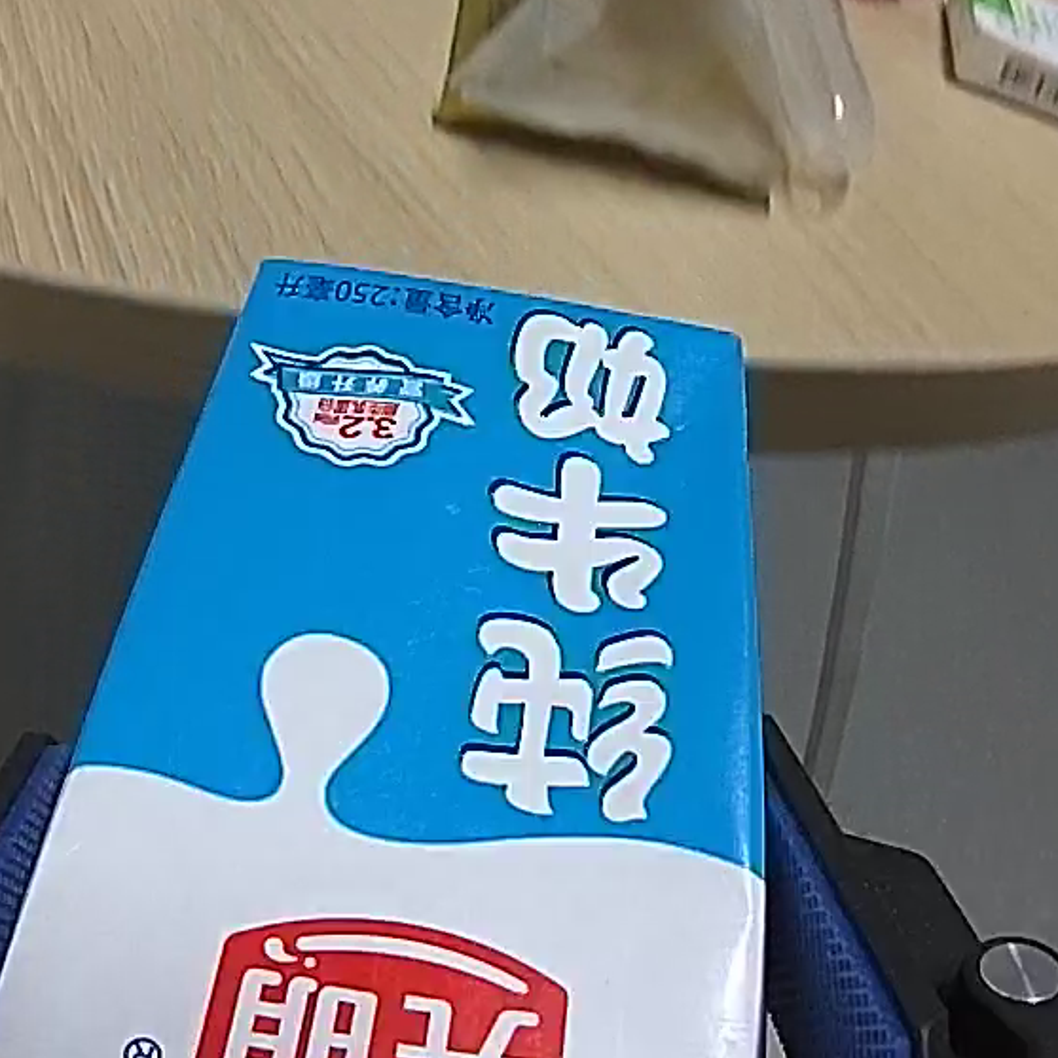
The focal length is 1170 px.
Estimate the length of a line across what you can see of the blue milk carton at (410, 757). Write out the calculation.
Real size ≈ 6.1 cm
Edge pixels: (92, 706), (760, 813)
Size in the image = √((760 - 92)² + (813 - 706)²) = 677 px
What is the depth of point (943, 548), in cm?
123.3
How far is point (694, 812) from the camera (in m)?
0.098
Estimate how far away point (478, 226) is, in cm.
22.3
